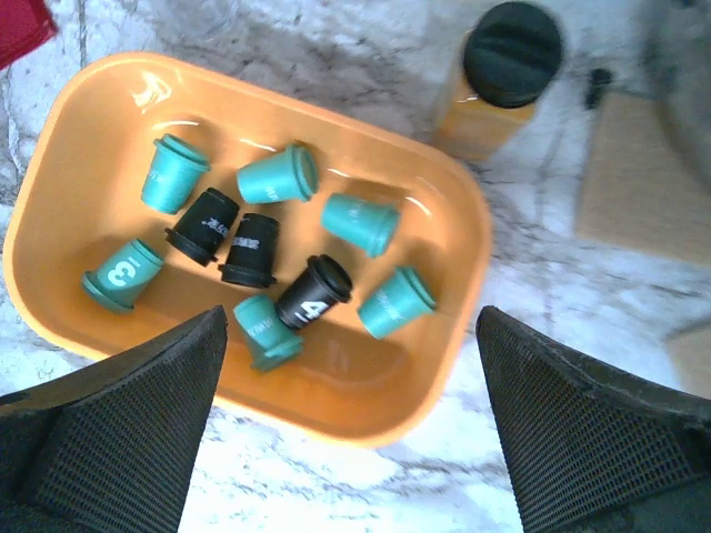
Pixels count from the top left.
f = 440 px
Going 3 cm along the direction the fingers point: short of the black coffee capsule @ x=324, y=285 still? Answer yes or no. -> Yes
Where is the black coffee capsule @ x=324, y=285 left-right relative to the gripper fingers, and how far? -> 1.4 cm left
